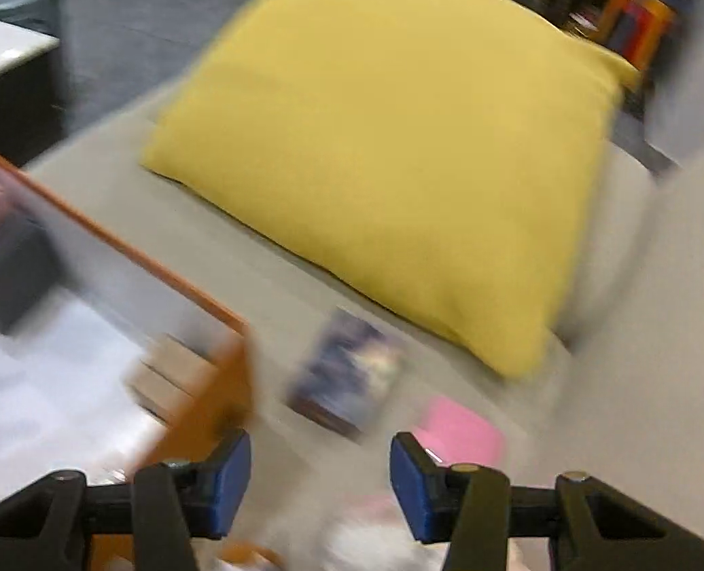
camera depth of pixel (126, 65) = 168.4 centimetres
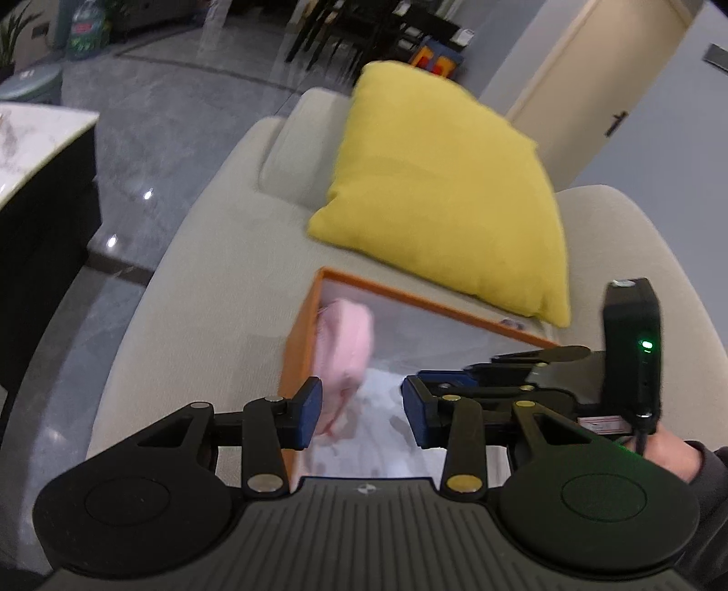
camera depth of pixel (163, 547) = 3.8 centimetres
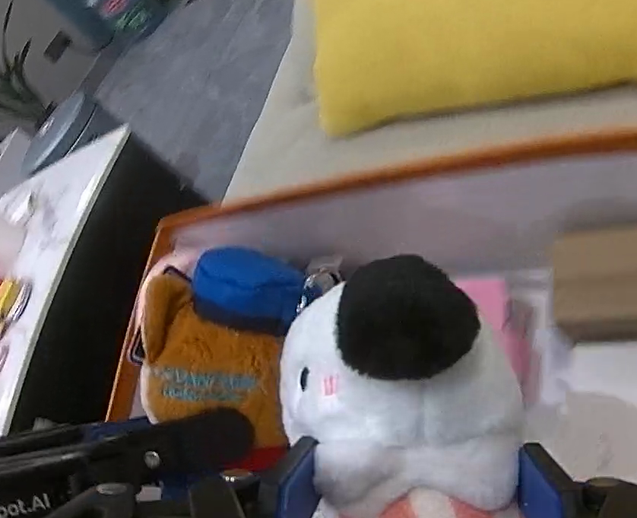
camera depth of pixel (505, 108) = 41.0 centimetres
